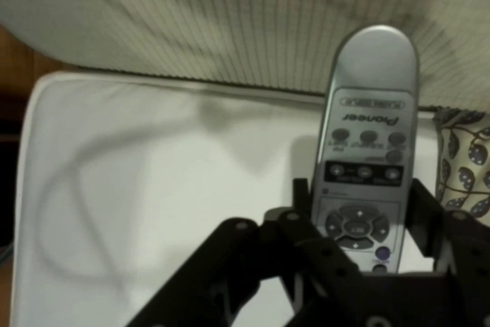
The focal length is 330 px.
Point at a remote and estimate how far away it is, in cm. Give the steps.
Location: (364, 168)
Edges: (319, 140), (414, 154)
Size in pixels = √((414 - 319)² + (154 - 140)²) = 96 px
Real size ≈ 4.3 cm
Distance = focal length × real size / size in pixels = 330 × 4.3 / 96 = 14.8 cm
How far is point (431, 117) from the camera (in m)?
0.286
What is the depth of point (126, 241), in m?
0.268
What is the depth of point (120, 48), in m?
0.241
